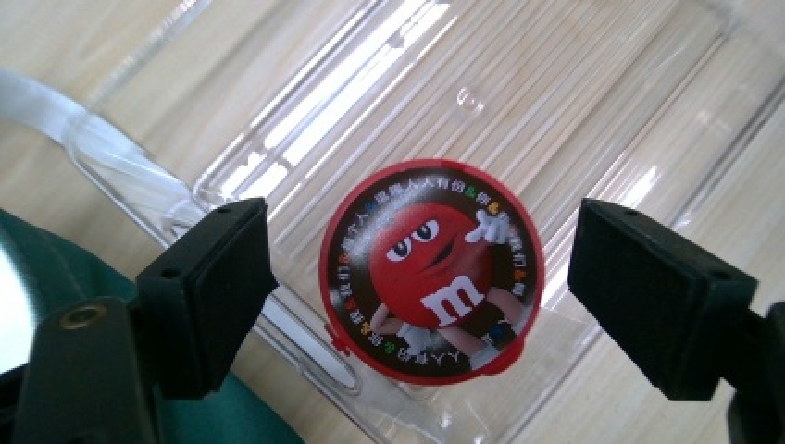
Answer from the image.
### From this photo, how wide is the round red candy tin? Reply in plain English.
My estimate is 6.2 cm.

